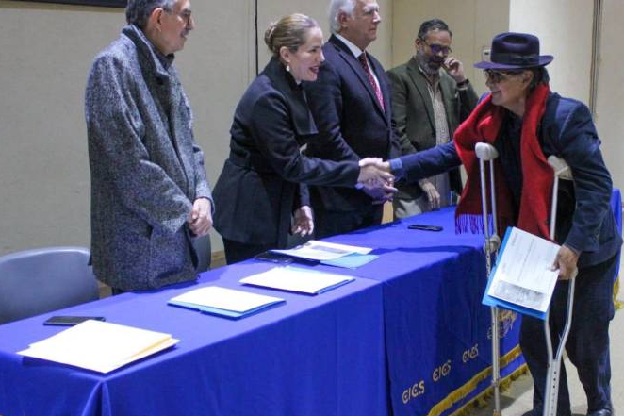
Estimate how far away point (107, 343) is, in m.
1.676
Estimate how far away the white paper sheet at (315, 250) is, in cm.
267.8
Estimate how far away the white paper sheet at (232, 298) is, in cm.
205.7
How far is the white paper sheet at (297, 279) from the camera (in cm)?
227.1
